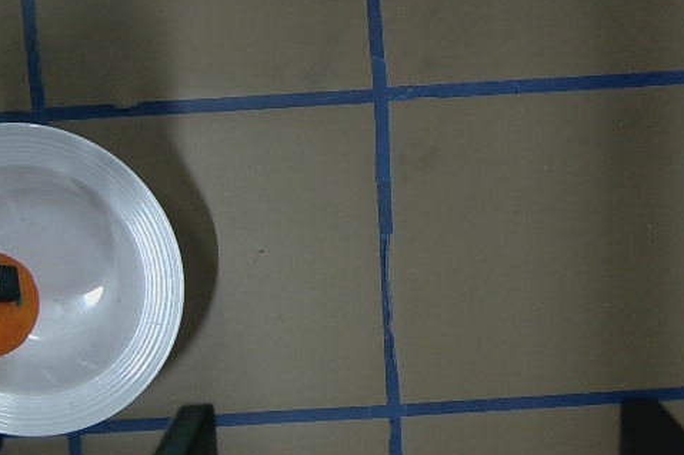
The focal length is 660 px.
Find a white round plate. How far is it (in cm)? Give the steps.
Position in the image: (29, 190)
Endpoints: (43, 127), (43, 434)
Size in pixels = 434 − 127 = 307 px
Actual size ≈ 22.1 cm
Distance from the camera = focal length × actual size / size in pixels = 660 × 22.1 / 307 = 47.5 cm
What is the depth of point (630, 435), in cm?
14.2
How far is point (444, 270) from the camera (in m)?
0.499
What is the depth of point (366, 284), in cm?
50.0
